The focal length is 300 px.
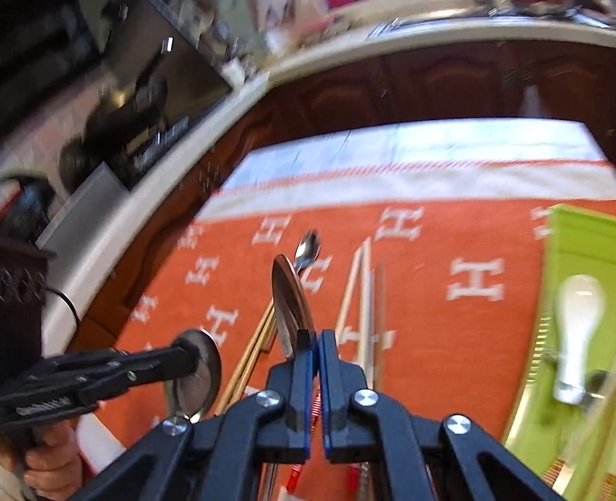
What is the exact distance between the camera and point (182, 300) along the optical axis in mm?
384

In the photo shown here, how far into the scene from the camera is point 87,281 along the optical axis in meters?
0.400

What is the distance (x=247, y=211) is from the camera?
46.8 cm

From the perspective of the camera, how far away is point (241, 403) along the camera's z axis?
0.245ft

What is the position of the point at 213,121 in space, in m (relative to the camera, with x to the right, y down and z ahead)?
(-0.225, -0.305, 0.643)

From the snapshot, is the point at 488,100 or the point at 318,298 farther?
the point at 488,100

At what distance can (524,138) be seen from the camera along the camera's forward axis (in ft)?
1.079

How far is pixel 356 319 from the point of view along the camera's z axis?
25.9 centimetres

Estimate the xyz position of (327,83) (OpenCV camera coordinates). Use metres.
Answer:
(0.055, -0.487, 0.784)

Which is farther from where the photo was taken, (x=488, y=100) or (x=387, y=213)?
(x=488, y=100)

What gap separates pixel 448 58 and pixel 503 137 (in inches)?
16.66

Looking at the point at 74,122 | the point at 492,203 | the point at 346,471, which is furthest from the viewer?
the point at 74,122

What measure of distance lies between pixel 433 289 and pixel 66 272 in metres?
0.582

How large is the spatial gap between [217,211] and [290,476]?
43.1 centimetres

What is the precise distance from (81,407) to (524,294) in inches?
12.28

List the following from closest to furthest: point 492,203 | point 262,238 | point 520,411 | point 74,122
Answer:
point 520,411
point 492,203
point 262,238
point 74,122

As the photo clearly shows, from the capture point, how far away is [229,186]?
570 millimetres

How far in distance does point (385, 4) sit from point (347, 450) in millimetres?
1389

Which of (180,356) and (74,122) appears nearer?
(180,356)

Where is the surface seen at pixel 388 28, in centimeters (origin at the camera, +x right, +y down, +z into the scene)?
(25.5, -72.5, 75.8)

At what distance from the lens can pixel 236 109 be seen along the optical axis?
0.703 m

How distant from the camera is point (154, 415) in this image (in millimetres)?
271

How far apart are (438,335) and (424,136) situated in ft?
1.072
